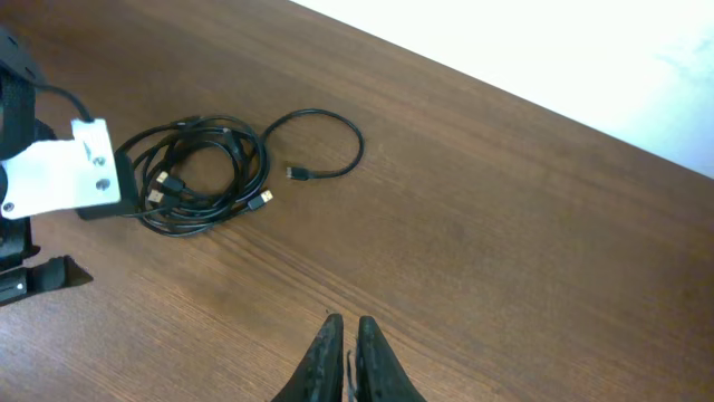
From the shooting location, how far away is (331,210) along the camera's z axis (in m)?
0.456

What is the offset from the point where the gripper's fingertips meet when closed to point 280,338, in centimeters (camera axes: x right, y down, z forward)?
(-7.8, 11.2, 28.9)

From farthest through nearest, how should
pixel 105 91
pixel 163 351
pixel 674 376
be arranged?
pixel 105 91
pixel 674 376
pixel 163 351

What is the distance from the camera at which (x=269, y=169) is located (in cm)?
46.2

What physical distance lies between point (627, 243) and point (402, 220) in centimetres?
30.5

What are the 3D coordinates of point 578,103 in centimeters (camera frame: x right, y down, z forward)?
(33.8, -14.6, 54.0)

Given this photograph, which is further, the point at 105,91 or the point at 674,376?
the point at 105,91

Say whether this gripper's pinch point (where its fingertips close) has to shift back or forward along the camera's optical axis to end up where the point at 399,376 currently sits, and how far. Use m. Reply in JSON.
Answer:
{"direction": "back", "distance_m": 0.033}

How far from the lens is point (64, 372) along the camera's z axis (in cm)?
35.1

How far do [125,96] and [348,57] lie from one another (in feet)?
1.081

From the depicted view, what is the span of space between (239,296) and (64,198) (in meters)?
0.203

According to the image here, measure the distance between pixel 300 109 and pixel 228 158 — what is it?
12.3cm

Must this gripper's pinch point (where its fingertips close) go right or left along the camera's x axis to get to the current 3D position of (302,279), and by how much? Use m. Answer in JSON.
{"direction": "left", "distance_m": 0.058}

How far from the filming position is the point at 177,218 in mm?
421

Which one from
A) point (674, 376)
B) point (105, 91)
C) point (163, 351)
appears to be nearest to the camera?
point (163, 351)

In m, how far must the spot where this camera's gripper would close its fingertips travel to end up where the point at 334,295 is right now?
0.324

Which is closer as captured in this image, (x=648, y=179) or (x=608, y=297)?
(x=608, y=297)

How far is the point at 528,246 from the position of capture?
0.461m

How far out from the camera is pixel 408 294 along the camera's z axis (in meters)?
0.419

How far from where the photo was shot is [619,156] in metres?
0.541

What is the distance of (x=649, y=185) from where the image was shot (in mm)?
523

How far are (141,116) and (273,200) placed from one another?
224 mm

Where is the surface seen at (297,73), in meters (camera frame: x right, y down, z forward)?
(-0.086, -0.193, 0.551)

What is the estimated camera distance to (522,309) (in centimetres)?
42.4

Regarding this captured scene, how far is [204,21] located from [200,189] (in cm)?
30.6

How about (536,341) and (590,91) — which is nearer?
(536,341)

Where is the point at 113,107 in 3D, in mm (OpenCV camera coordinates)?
(-329, -126, 491)
